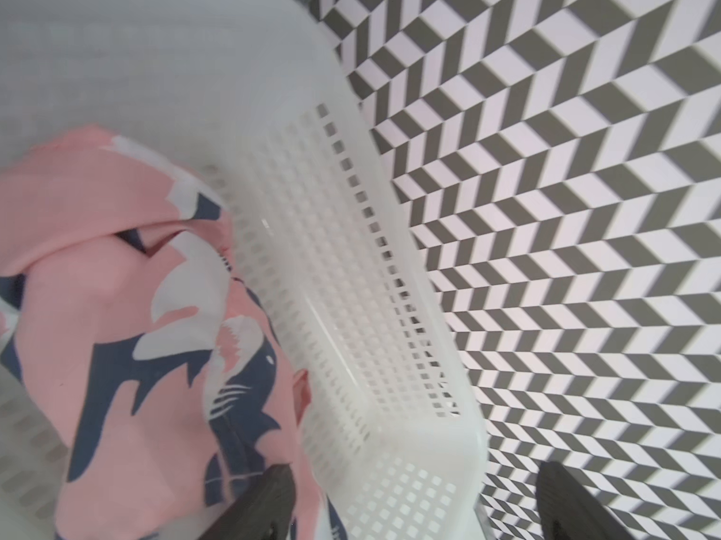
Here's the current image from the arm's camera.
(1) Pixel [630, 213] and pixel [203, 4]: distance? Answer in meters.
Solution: 0.286 m
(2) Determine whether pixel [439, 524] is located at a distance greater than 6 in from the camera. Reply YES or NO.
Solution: YES
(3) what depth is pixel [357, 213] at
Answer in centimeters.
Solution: 25.1 cm
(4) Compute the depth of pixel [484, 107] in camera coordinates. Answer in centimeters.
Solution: 24.5 cm
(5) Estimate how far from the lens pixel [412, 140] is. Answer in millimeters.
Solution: 294 mm
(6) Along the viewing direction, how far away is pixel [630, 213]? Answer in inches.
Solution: 8.3 in
